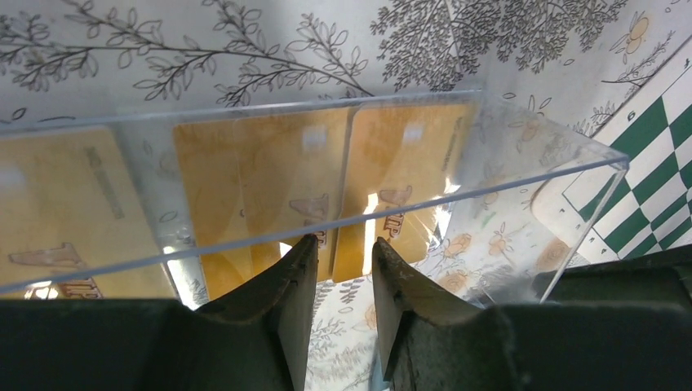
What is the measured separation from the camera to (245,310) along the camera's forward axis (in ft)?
0.232

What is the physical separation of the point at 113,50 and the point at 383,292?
0.317 ft

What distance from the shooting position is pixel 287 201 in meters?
0.135

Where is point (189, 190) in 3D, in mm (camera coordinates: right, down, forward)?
(-54, -3, 119)

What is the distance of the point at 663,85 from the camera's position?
194mm

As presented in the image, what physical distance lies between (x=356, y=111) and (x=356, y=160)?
0.065 ft

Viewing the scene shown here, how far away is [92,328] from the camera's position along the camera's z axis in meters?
0.032

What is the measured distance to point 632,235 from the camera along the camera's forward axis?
308 mm

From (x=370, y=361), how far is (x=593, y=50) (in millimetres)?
230

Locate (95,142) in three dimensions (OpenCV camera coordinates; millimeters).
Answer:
(-73, -16, 100)

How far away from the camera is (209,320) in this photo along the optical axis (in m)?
0.041

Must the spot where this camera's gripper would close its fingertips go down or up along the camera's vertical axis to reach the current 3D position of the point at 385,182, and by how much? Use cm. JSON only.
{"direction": "up", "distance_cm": 2.6}

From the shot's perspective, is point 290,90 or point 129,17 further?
point 290,90

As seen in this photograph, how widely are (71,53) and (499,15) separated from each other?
0.137 metres

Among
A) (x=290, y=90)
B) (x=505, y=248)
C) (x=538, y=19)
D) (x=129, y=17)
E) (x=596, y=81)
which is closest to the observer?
(x=129, y=17)

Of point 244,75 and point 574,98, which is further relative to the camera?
point 574,98

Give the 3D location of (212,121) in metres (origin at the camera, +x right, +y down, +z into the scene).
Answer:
(-0.043, -0.025, 0.110)

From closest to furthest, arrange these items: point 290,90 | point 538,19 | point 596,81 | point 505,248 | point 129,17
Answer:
point 129,17 < point 290,90 < point 538,19 < point 596,81 < point 505,248

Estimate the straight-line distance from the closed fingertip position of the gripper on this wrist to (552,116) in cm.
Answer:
12.4

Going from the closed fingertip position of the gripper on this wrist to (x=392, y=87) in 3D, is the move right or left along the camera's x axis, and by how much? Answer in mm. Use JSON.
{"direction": "right", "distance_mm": 19}

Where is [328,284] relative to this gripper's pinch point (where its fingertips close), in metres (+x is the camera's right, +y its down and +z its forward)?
(-0.008, 0.026, 0.033)

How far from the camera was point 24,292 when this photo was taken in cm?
11.5

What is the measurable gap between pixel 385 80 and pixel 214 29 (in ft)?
0.194

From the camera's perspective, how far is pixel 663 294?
0.427 ft

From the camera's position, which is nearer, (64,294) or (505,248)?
(64,294)

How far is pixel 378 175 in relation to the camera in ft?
0.474

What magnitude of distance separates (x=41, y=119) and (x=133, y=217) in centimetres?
3.7
